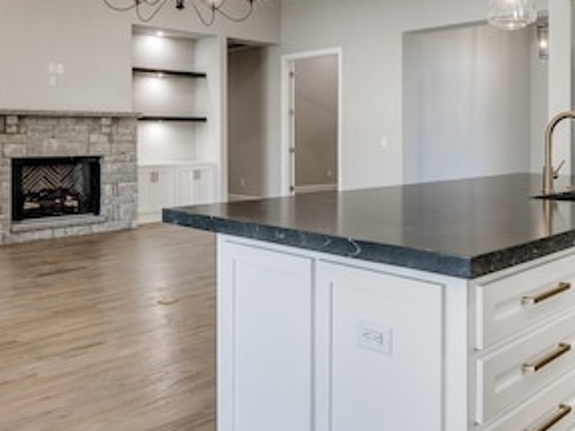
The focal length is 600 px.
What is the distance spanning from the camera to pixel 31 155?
6938mm

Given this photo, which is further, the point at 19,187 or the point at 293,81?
the point at 293,81

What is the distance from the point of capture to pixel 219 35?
8318mm

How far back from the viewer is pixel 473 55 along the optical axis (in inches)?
311

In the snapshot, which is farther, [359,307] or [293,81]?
[293,81]

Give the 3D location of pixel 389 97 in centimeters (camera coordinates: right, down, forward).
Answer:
(129, -149, 733)

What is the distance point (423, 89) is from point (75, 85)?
4269 millimetres

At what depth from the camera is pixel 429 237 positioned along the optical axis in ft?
4.87

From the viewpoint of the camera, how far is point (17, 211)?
723 cm

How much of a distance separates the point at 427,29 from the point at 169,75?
147 inches

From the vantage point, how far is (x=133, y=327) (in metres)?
3.90

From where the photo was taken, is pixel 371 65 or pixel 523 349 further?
pixel 371 65

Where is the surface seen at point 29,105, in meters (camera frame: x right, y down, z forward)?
(-2.80, -1.25, 6.93)

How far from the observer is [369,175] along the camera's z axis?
772cm

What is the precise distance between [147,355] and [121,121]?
4799 millimetres

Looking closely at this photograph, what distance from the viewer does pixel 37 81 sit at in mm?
6941

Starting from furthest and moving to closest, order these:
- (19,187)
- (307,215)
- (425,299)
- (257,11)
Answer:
1. (257,11)
2. (19,187)
3. (307,215)
4. (425,299)

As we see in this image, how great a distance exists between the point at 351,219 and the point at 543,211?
0.68m

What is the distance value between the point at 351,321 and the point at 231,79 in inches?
355

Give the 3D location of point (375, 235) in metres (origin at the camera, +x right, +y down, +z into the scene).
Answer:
(0.23, 0.05, 1.52)

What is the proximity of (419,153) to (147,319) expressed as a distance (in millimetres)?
4604

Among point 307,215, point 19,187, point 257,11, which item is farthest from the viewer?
point 257,11

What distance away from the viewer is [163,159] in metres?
8.89
